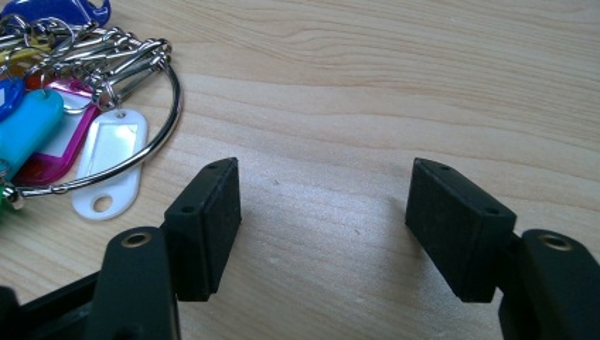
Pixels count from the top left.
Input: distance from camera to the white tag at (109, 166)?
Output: The white tag at (109, 166) has a depth from the camera of 11.4 centimetres.
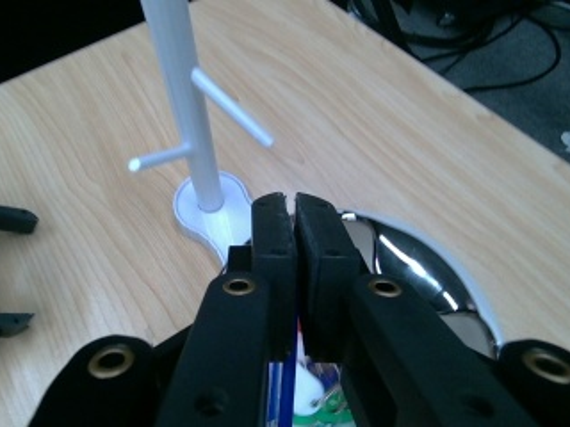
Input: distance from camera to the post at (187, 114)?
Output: The post at (187, 114) has a depth from the camera of 20.8 centimetres.
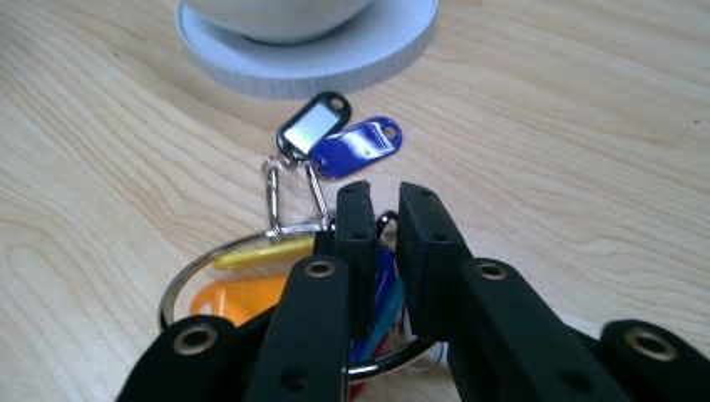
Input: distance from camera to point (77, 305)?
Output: Point (77, 305) has a depth from the camera of 14.6 centimetres.
